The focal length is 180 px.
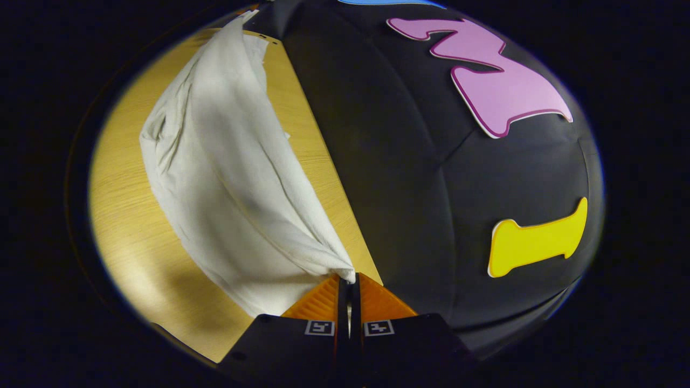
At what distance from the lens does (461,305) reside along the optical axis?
33.7 centimetres

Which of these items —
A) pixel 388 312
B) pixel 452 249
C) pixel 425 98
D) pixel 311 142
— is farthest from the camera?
pixel 311 142

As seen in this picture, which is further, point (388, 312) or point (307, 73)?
point (307, 73)

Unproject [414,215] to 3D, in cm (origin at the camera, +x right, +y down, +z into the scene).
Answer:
(14.3, 4.1, 34.2)

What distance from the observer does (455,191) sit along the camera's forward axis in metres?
0.28

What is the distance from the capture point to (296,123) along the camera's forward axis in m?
0.36

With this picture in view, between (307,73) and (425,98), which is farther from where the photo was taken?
(307,73)

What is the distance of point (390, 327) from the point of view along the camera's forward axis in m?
0.05

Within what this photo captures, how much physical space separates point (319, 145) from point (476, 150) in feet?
1.14

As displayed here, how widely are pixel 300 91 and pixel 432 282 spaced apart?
2.328 ft

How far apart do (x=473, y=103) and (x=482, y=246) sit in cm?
32.2

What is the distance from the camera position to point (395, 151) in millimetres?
315

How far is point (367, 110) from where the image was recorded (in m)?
0.31

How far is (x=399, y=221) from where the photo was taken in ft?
1.21

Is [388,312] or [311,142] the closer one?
[388,312]

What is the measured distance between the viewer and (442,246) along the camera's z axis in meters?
0.33

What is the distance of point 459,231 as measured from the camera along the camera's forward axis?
297 mm

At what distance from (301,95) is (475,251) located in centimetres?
64.0

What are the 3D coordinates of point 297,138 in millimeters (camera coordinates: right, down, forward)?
(-109, -151, 350)

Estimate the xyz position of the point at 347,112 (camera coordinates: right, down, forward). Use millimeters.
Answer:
(2, -218, 343)

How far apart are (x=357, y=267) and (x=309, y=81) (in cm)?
57.7

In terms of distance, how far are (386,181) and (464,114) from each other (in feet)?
0.72

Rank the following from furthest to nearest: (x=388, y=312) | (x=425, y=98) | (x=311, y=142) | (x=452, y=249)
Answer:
(x=311, y=142)
(x=452, y=249)
(x=425, y=98)
(x=388, y=312)
